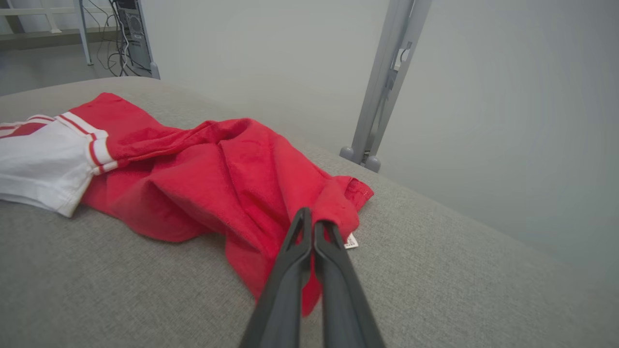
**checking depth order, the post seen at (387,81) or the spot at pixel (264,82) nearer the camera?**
The post seen at (387,81).

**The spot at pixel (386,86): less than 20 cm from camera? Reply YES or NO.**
NO.

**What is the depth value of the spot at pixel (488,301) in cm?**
19.8 cm.

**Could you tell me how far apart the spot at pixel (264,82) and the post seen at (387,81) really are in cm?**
37.0 cm.

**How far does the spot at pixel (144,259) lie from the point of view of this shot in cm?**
17.8 cm.

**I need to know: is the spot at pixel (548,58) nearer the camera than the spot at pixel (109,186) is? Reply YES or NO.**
NO.

